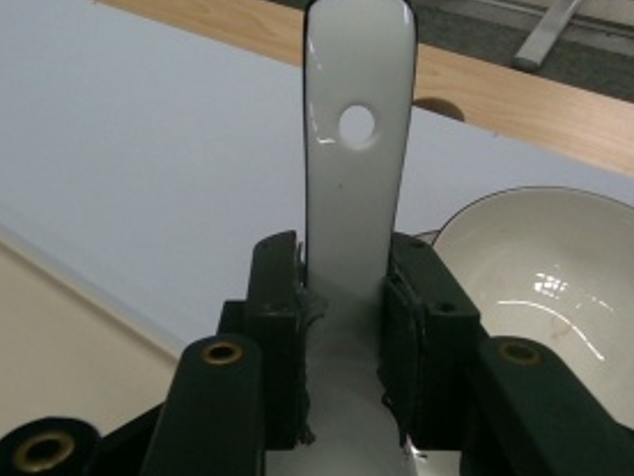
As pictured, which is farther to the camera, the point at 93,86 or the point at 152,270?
the point at 93,86

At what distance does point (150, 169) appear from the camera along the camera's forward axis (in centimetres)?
34.6

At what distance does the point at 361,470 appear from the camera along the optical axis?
90 mm

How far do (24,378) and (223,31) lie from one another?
351mm

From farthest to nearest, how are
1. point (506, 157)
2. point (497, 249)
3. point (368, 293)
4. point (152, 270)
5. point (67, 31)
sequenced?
point (67, 31)
point (506, 157)
point (152, 270)
point (497, 249)
point (368, 293)

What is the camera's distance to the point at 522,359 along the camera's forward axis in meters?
0.07

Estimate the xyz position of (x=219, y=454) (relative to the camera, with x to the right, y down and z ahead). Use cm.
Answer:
(-1.0, 2.3, 5.2)

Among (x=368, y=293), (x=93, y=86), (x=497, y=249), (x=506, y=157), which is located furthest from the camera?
(x=93, y=86)

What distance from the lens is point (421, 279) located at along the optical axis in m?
0.08

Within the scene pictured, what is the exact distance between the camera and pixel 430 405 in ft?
0.25

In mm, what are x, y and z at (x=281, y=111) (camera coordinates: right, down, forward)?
(-27, -94, 371)

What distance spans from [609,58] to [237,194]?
4.414 ft

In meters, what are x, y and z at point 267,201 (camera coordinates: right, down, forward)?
(-0.032, -0.024, 0.324)

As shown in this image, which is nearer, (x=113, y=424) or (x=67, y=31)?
(x=113, y=424)

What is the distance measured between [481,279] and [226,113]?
23.1 cm

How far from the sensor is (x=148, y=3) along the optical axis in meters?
0.51

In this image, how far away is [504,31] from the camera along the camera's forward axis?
1436 millimetres

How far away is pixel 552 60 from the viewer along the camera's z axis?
52.29 inches

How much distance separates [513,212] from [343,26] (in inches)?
6.80

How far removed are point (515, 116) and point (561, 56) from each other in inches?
44.73

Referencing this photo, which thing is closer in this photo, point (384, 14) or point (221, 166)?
point (384, 14)

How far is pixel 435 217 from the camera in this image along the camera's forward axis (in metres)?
0.31
